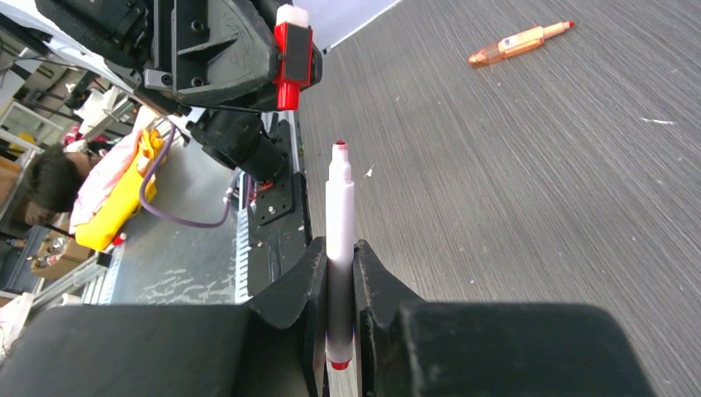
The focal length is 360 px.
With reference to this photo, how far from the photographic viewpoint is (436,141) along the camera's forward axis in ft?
1.421

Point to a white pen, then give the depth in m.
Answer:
(339,217), 0.112 m

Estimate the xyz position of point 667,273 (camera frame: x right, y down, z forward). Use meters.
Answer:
(0.237, 0.052, 0.260)

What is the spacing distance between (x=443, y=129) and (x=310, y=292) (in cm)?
38.5

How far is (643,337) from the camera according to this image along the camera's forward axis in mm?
252

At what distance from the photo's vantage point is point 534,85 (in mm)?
394

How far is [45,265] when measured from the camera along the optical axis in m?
2.588

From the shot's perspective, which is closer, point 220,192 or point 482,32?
point 482,32

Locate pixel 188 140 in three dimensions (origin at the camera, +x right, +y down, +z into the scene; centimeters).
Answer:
(-36.3, -14.4, 81.8)

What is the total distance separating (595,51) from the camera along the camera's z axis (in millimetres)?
372

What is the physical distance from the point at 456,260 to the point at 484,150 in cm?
12.8

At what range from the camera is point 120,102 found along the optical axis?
1.247 meters

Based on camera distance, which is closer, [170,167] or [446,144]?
[446,144]

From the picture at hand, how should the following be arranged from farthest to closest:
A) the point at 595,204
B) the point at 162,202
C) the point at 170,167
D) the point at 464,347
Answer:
the point at 170,167
the point at 162,202
the point at 595,204
the point at 464,347

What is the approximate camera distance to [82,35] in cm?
24.7

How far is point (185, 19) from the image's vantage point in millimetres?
185

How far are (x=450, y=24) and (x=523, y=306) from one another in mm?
570

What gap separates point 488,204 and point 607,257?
109 mm

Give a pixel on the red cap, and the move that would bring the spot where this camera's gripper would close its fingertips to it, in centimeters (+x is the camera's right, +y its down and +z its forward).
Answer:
(293, 55), offset (-1.8, -7.7, -0.7)
